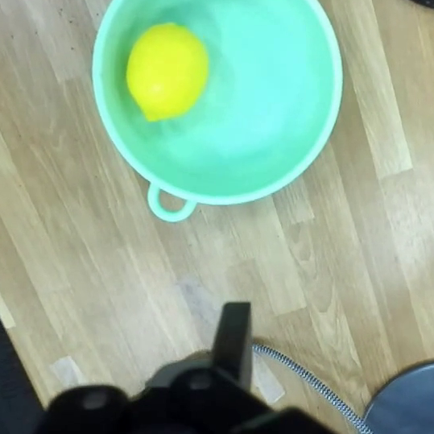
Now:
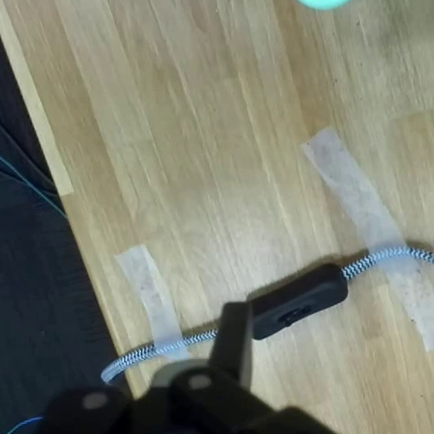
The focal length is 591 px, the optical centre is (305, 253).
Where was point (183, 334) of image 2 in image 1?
hidden
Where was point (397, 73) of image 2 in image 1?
[228, 239]
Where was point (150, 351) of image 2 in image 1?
hidden
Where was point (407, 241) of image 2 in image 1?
hidden
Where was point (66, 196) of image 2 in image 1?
[10, 327]
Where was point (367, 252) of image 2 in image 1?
hidden
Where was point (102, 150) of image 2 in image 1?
[35, 297]
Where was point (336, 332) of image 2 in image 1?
hidden
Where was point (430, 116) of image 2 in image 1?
[251, 263]
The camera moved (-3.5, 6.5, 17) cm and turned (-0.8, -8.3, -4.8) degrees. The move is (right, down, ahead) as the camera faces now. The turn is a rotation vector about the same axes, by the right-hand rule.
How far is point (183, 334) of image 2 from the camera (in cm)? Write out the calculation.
Same point in image 1: hidden, so can't triangulate
Depth by eye ≈ 33.3 cm
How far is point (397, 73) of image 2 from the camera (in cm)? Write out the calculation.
Same point in image 1: (228, 239)
Lens distortion: small
Without the rotation = (228, 239) rotated by (0.8, 8.3, 4.8) degrees = (316, 228)
Shift in y = 228 - 73 = 155 px
Pixels from centre = 228 - 253 = -25 px
Depth = (focal length · move down - pixels from centre · move ahead) / shift = (591 · 6.5 - (-25) · 17) / 155 = (3841.5 - (-425)) / 155 = 4266.5 / 155 = 27.5 cm
